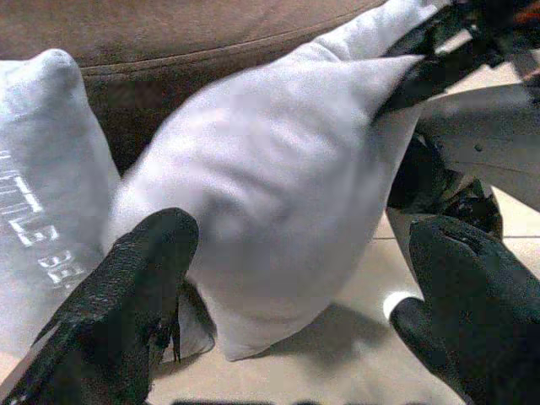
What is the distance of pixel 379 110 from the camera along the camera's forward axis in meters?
0.192

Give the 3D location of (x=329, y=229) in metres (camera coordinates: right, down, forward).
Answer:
(0.037, 0.018, 0.228)

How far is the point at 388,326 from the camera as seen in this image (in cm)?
55.2

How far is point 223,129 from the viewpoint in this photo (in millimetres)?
175

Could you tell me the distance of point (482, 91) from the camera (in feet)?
0.849

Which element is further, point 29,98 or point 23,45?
point 23,45

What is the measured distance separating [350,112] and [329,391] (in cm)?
44.5

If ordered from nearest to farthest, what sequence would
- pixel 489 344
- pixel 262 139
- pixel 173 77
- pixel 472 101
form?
pixel 489 344
pixel 262 139
pixel 472 101
pixel 173 77

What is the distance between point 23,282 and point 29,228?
0.056m

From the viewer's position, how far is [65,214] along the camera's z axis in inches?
9.91

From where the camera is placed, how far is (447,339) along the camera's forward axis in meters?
0.081

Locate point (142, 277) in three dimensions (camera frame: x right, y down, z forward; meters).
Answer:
(-0.026, 0.015, 0.068)

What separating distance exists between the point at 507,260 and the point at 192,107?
0.532 ft

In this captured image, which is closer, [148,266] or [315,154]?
[148,266]

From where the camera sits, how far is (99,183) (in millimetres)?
259

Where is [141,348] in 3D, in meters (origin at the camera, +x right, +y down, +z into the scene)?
(-0.026, 0.029, 0.068)

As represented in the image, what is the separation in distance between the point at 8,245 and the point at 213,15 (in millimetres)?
244

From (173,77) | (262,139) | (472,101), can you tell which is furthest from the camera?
(173,77)

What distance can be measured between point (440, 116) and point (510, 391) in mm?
257

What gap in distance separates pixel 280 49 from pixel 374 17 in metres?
0.152

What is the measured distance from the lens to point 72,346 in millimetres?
54

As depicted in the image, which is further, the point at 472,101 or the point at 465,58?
the point at 472,101

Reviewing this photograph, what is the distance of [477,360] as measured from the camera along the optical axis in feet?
0.233
